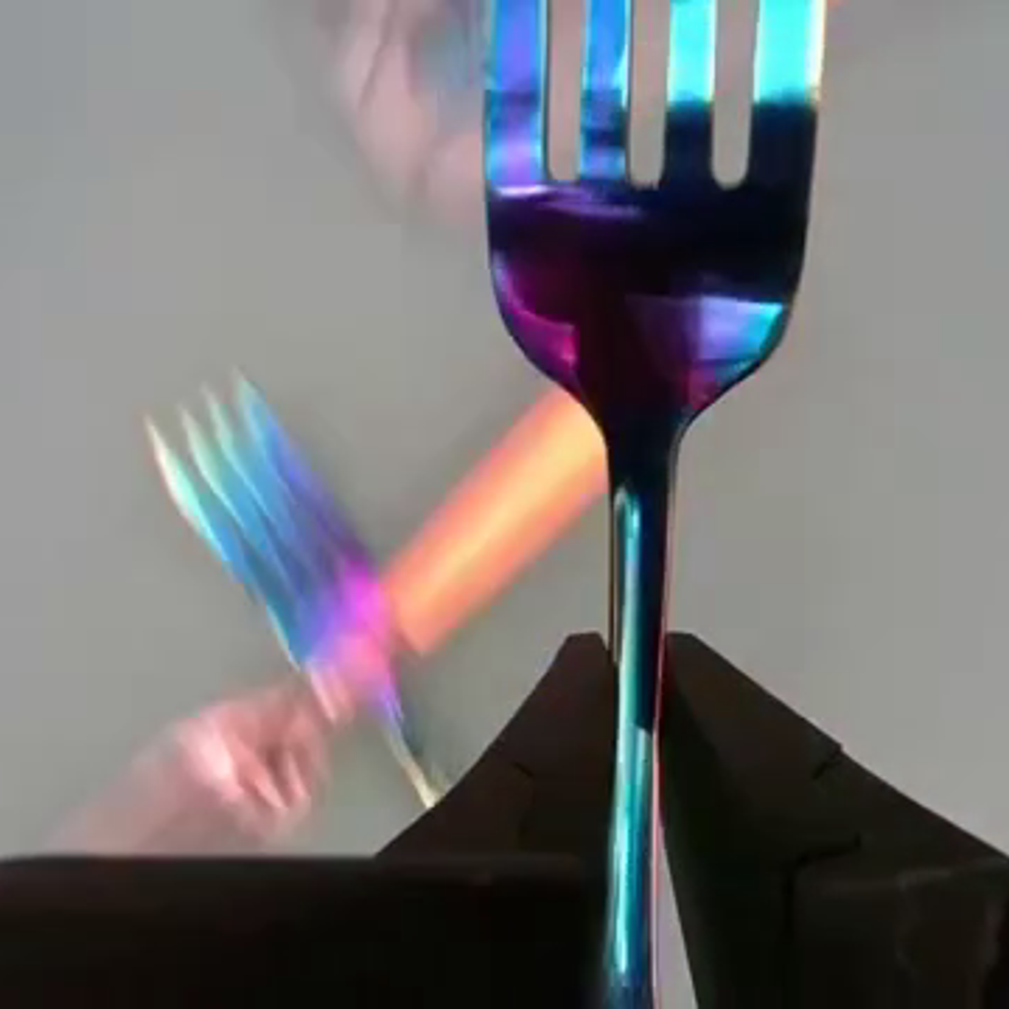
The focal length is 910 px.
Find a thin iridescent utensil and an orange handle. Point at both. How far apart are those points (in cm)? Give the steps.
Thin iridescent utensil: pixel (250, 500), depth ≈ 19.1 cm
Orange handle: pixel (525, 491), depth ≈ 18.8 cm
Gap across the image ≈ 5.8 cm
Depth gap = 19.1 - 18.8 = 0.3 cm
Straight-line distance = √(gap across the image² + depth gap²) = √(5.8² + 0.3²) = 5.8 cm
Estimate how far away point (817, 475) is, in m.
0.204
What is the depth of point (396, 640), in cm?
18.8
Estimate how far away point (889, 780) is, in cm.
20.8
